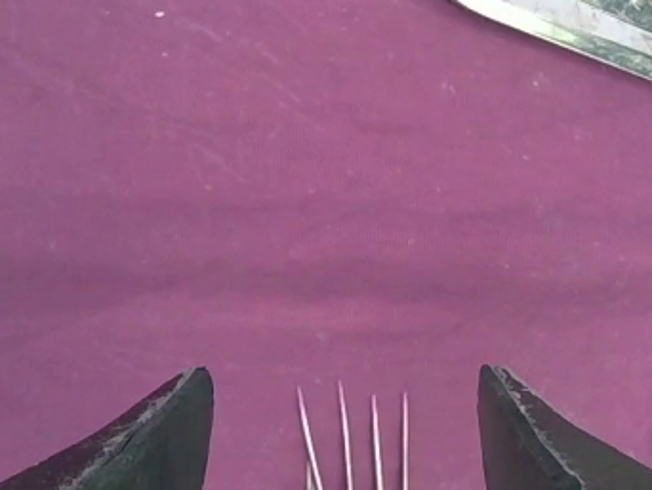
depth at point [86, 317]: 0.275 meters.
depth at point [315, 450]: 0.288 meters.
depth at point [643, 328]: 0.298 meters.
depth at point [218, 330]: 0.280 meters.
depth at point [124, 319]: 0.277 meters.
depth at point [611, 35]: 0.286 meters.
